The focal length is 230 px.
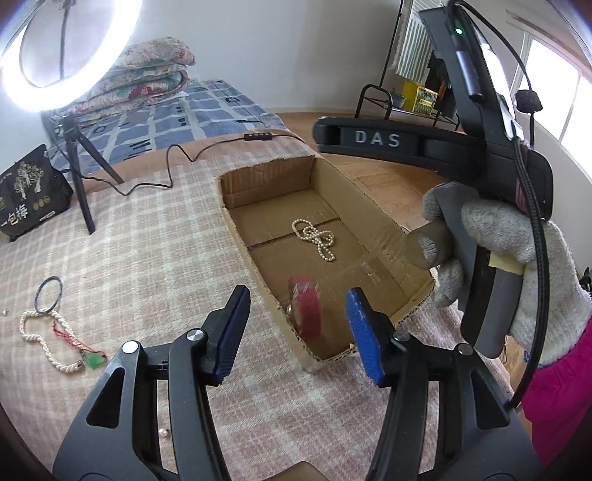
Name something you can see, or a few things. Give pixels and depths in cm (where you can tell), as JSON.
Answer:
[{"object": "red-strapped watch", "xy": [305, 309], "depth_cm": 18.1}, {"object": "green pendant", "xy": [94, 360]}, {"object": "black ring", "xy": [48, 294]}, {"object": "open cardboard box", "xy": [374, 207], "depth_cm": 28.7}, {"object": "white pearl necklace", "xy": [316, 239]}]

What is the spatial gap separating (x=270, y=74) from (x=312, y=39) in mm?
440

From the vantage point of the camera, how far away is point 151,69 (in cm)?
63.1

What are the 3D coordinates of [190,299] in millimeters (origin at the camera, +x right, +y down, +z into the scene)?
(-118, 73, 228)

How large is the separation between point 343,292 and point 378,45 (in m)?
2.242

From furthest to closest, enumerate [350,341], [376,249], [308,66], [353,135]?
[308,66] > [376,249] > [350,341] > [353,135]

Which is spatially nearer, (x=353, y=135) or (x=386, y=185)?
(x=353, y=135)

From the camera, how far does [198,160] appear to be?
0.420 metres

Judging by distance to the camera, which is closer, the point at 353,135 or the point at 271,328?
the point at 353,135

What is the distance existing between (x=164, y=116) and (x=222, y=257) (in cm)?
71.0

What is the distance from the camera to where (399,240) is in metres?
0.264

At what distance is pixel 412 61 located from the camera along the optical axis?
4.144 feet

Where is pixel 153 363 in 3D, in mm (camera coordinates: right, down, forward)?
(-52, 47, 60)

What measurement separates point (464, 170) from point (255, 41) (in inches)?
65.49

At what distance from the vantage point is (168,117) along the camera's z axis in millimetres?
641

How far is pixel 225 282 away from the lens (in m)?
0.251

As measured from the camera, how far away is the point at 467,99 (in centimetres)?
6.9

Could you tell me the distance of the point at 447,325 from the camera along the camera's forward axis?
9.53 inches
